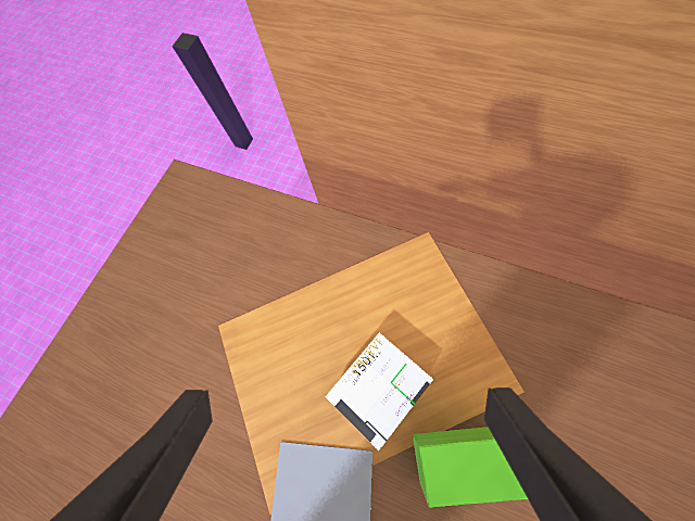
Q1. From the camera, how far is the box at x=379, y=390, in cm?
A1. Approximately 30.9 cm.

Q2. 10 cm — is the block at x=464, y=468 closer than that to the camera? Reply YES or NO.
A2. NO.

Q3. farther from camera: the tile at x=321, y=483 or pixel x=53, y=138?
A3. Pixel x=53, y=138.

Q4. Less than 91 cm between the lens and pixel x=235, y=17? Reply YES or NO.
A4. NO.

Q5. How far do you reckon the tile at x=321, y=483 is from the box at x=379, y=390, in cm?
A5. Approximately 12.3 cm.

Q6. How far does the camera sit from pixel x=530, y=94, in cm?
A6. Approximately 52.0 cm.

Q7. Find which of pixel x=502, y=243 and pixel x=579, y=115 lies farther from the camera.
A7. Pixel x=502, y=243.

